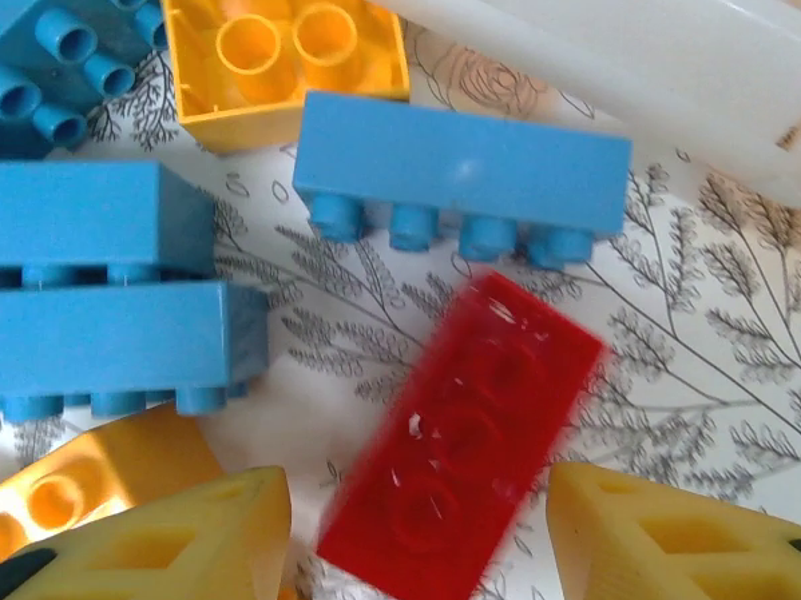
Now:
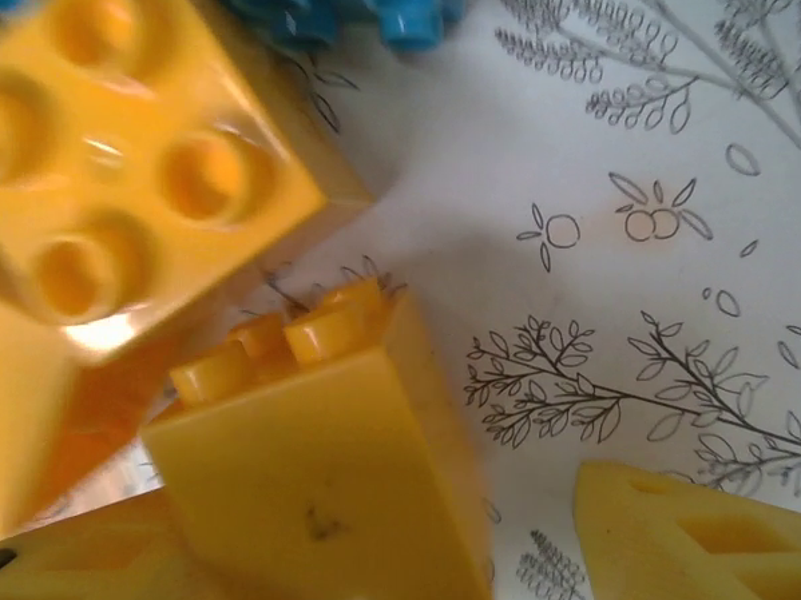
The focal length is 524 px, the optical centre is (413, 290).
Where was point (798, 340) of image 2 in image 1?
[527, 534]
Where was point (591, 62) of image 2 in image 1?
[354, 363]
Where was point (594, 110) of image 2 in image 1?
[360, 394]
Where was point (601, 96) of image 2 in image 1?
[363, 385]
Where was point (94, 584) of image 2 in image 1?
on the gripper
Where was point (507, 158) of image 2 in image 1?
[306, 432]
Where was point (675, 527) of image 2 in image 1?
on the gripper
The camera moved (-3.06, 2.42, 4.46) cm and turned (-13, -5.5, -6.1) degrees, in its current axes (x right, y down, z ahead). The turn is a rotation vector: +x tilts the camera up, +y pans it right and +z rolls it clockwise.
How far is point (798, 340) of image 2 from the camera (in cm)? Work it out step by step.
Match in image 1: (527, 534)
Lens distortion: small
Without the rotation = (527, 534) rotated by (13, 5.5, 6.1) degrees = (551, 417)
Disparity in x = 551 - 798 = -247 px
Pixels from centre = 551 - 413 = 138 px
Depth = (focal length × move right - pixels from centre × move ahead) / disparity = (524 × (-3.06) - 138 × 4.46) / (-247) = (-1603.44 - 615.48) / (-247) = -2218.92 / (-247) = 9.0 cm
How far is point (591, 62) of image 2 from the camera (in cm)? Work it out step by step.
Match in image 1: (354, 363)
Lens distortion: small
Without the rotation = (354, 363) rotated by (13, 5.5, 6.1) degrees = (404, 240)
Disparity in x = 404 - 591 = -187 px
Pixels from centre = 404 - 413 = -9 px
Depth = (focal length × move right - pixels from centre × move ahead) / disparity = (524 × (-3.06) - (-9) × 4.46) / (-187) = (-1603.44 - (-40.14)) / (-187) = -1563.3 / (-187) = 8.4 cm
